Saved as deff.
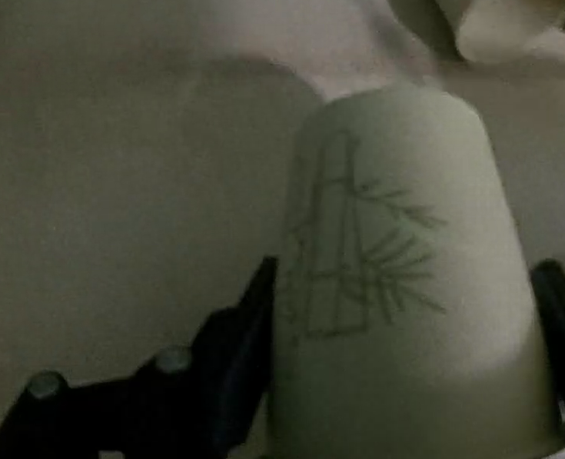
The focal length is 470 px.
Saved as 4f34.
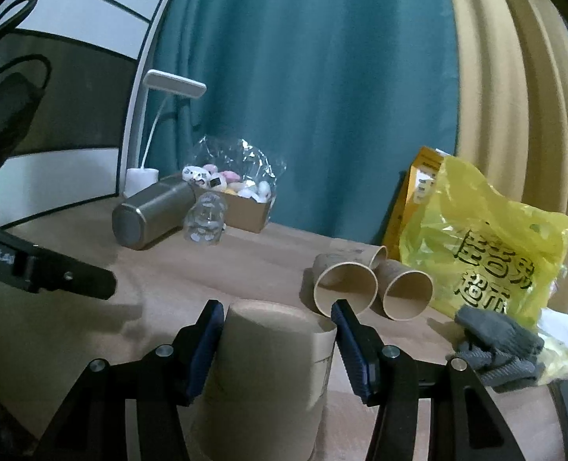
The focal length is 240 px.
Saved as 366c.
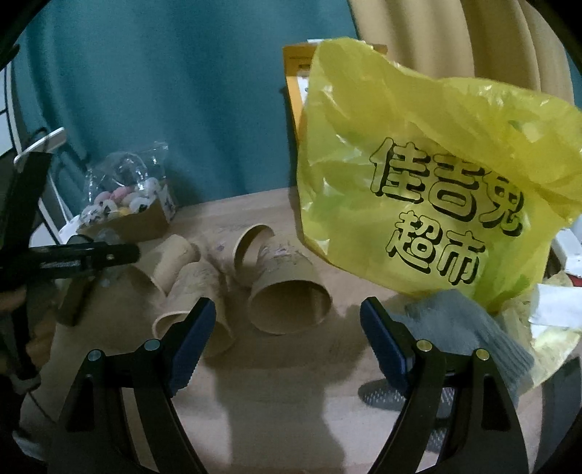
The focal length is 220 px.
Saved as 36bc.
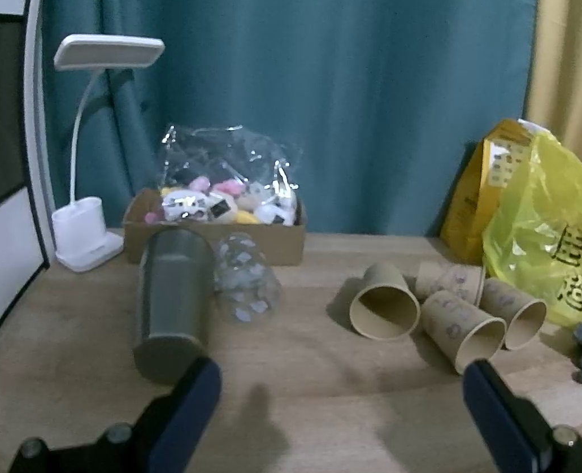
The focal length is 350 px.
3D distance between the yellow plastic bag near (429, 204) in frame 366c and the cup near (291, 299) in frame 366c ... 0.167 m
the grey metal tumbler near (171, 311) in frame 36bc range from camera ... 0.282 m
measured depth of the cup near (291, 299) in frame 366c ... 0.223 m
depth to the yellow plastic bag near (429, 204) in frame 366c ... 0.181 m
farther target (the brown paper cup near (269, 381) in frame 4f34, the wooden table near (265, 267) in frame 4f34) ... the wooden table
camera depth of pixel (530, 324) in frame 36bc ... 0.358 m
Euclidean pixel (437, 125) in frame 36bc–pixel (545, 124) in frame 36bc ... 0.276 m
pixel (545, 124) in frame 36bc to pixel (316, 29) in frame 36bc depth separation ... 0.076 m
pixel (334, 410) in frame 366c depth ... 0.139 m
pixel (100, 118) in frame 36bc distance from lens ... 0.446 m
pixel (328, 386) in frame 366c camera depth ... 0.157 m
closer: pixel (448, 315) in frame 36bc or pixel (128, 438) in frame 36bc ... pixel (128, 438) in frame 36bc
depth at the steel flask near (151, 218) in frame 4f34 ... 0.305 m
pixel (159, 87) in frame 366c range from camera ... 0.314 m
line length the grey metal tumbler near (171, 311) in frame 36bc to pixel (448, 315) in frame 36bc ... 0.272 m
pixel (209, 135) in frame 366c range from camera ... 0.393 m
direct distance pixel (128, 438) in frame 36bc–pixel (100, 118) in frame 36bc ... 0.506 m
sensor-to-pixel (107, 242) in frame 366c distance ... 0.295 m
